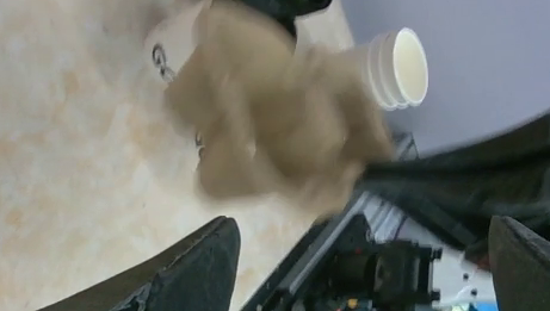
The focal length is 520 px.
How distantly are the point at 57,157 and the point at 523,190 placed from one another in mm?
347

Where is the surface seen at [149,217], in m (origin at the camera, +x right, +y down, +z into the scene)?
(-0.109, 0.056, 0.487)

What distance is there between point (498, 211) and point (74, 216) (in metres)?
0.330

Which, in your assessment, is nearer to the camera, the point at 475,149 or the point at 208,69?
the point at 208,69

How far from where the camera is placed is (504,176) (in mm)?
250

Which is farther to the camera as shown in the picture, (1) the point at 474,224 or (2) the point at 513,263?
(1) the point at 474,224

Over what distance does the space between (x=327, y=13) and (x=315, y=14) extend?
0.028 meters

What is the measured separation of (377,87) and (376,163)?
295 mm

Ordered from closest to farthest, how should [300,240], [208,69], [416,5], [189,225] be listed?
[208,69]
[189,225]
[300,240]
[416,5]

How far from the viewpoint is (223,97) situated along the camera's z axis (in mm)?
234

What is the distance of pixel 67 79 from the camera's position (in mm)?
442

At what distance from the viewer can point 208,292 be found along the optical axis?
0.400 ft

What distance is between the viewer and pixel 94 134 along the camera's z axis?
45.5 centimetres

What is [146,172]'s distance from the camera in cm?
48.8

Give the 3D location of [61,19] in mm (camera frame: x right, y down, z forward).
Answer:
(-166, -108, 442)

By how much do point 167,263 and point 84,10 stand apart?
402mm

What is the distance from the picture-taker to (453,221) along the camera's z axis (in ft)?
0.931

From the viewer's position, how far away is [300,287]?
2.039ft

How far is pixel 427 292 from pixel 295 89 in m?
0.364

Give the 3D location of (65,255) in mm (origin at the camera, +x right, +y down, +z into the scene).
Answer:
(-159, 78, 428)

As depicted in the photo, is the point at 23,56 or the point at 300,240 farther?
the point at 300,240

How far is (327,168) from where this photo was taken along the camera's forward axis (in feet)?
0.924

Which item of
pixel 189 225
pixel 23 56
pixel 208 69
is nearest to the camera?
pixel 208 69
